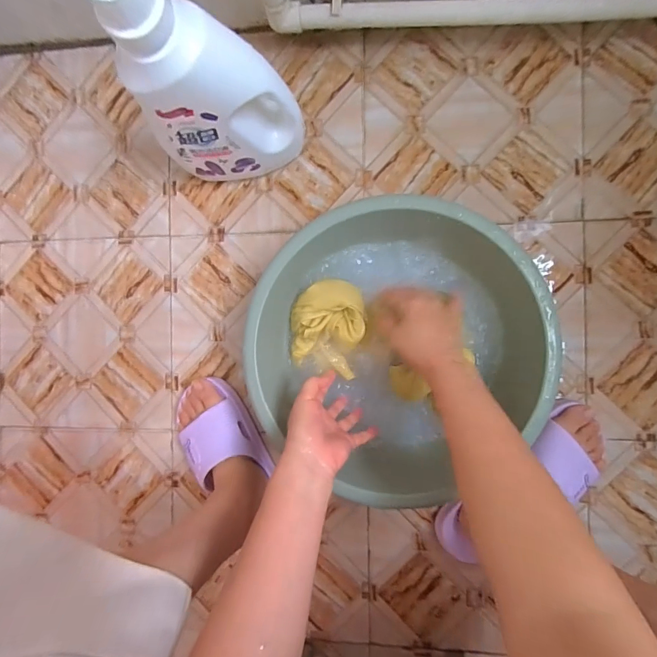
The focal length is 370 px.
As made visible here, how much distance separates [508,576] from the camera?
257 millimetres

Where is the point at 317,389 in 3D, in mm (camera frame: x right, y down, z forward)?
(-12, 70, 423)

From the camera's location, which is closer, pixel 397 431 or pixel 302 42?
pixel 397 431

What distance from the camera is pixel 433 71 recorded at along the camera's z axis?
1.723ft

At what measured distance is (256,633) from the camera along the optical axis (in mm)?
275

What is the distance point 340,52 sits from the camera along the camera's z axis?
53.8cm

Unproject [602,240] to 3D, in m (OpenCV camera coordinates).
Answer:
(0.372, -0.120, 0.503)

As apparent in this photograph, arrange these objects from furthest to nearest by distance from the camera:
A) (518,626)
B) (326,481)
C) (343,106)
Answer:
(343,106) > (326,481) > (518,626)

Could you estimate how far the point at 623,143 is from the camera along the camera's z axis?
0.498 m

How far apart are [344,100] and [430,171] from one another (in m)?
0.163

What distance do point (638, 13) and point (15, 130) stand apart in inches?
35.33

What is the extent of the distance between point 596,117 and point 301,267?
0.446 metres

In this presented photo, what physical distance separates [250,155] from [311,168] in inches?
3.91

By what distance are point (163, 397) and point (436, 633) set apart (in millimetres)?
514

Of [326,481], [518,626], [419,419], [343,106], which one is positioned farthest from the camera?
[343,106]

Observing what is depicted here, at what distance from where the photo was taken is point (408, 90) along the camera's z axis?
0.529m

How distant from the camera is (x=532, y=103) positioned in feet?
1.673

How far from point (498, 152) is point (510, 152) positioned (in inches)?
0.62

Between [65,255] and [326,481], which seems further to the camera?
[65,255]

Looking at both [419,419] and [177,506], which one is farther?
[177,506]

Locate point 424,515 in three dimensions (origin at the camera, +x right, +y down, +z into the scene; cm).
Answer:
(13.6, 26.5, 52.5)

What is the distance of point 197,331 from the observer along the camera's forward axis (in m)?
0.566

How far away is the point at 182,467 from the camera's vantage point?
56.5 centimetres
